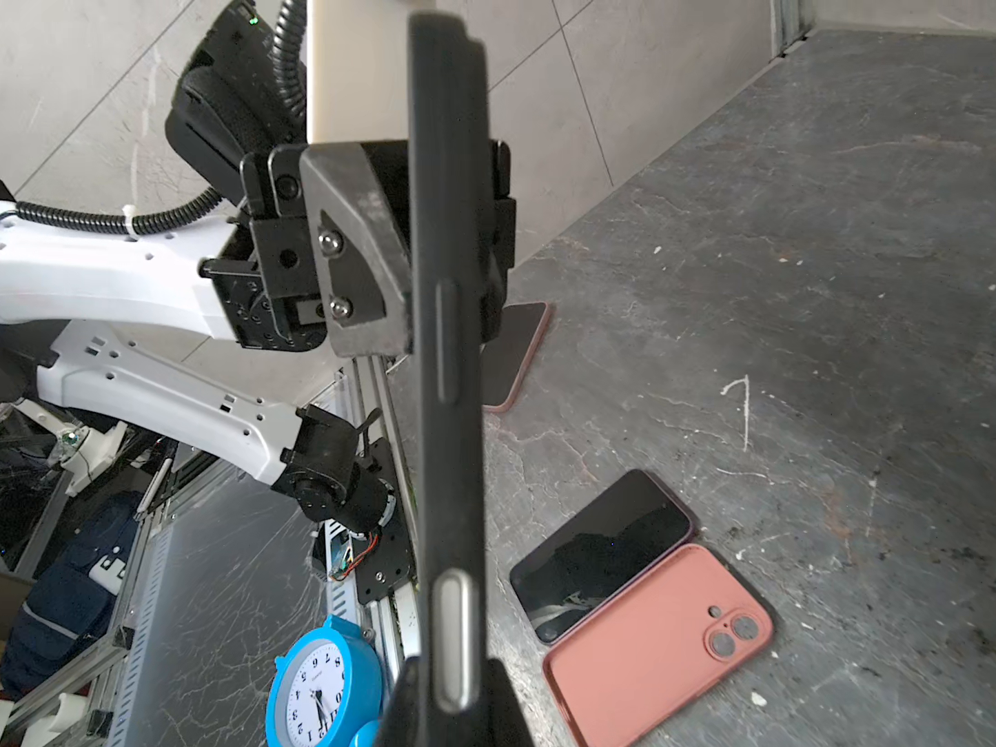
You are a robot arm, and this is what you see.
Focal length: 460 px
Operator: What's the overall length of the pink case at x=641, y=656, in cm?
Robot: 15
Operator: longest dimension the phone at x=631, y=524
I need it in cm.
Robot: 15
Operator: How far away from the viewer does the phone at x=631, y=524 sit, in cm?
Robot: 37
